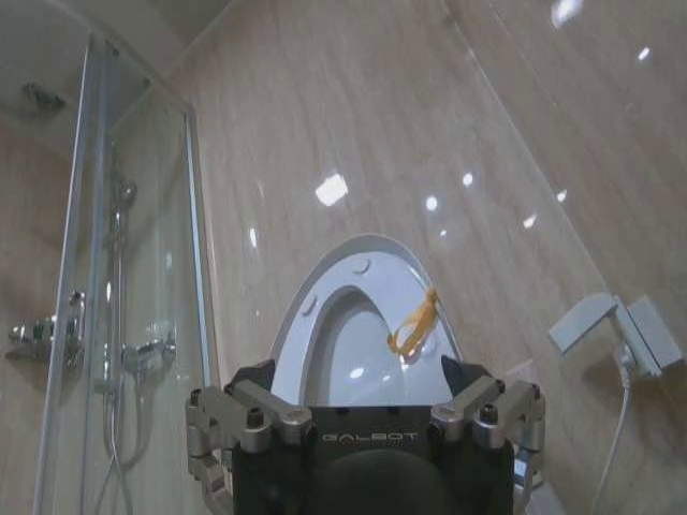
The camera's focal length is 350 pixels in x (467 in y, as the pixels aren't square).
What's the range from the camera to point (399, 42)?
1174 mm
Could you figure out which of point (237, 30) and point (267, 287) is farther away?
point (237, 30)
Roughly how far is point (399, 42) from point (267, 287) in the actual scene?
754 mm
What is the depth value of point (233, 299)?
1217 mm
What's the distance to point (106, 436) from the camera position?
825 mm
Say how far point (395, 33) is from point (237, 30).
891 mm
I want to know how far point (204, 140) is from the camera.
1567 mm
